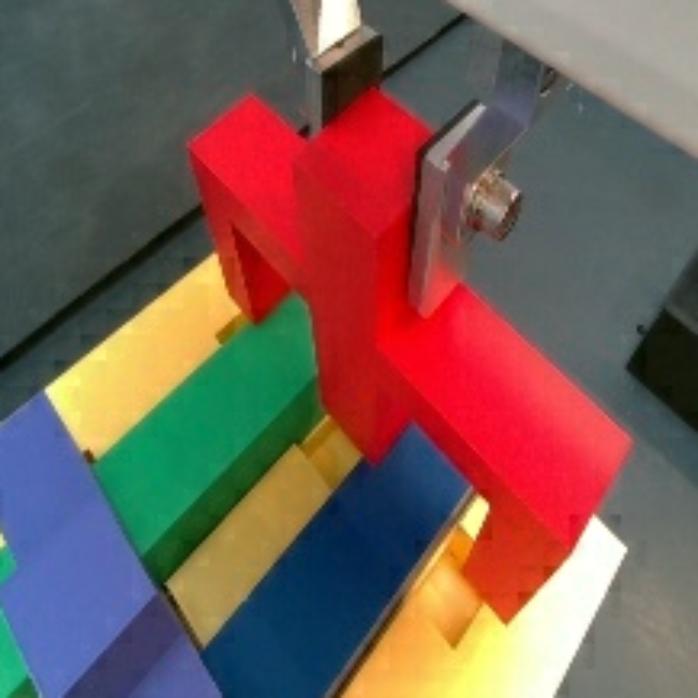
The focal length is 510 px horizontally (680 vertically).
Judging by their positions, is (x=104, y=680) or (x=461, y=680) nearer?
(x=104, y=680)

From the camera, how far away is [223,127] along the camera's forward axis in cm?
18.1

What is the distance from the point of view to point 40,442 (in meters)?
0.184

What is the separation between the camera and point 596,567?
216 millimetres

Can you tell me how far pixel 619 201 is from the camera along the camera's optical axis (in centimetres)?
40.2

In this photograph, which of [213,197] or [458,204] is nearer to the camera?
[458,204]

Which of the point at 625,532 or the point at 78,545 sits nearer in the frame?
the point at 78,545

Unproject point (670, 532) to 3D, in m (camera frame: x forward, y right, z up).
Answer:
(0.282, 0.182, -0.078)

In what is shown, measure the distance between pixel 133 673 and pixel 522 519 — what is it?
0.114 metres

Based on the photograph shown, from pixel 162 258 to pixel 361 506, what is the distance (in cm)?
22.7

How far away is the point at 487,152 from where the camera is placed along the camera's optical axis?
10.9 cm

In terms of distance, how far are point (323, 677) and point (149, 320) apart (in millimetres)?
162

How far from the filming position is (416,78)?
18.14 inches

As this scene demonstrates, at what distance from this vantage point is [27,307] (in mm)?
310

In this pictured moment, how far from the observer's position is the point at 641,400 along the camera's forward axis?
12.57 inches

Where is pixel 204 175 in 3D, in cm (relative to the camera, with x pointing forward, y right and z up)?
(18.0, -5.2, 4.7)

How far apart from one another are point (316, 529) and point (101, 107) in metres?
0.262

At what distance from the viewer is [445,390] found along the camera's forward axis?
13.4 centimetres

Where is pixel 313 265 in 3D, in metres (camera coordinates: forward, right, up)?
(0.145, -0.010, 0.018)

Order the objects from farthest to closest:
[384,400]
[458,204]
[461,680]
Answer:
[461,680] → [384,400] → [458,204]

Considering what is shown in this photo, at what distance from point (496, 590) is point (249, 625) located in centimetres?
8.4

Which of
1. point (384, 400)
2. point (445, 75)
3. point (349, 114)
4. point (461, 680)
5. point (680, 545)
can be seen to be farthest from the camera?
point (445, 75)

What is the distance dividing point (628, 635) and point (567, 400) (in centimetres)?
18.1
